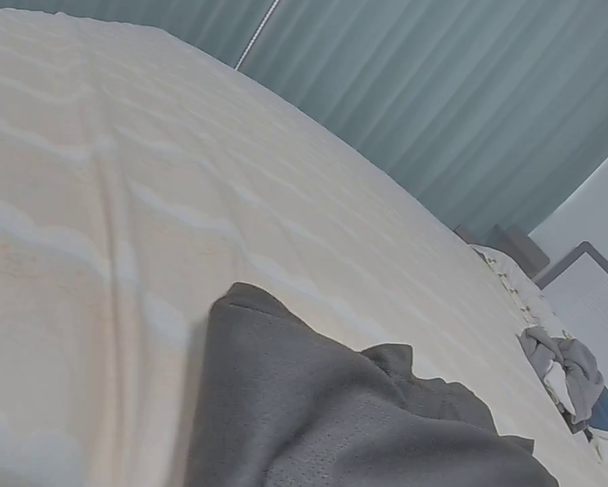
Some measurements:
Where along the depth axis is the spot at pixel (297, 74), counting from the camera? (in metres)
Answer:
1.420
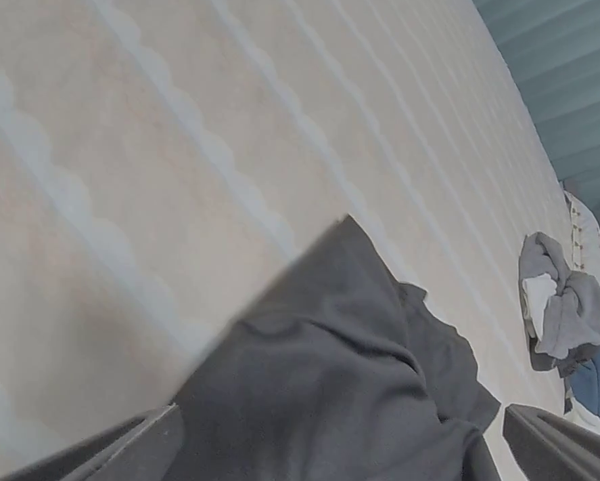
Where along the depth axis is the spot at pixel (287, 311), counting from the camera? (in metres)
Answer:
0.170
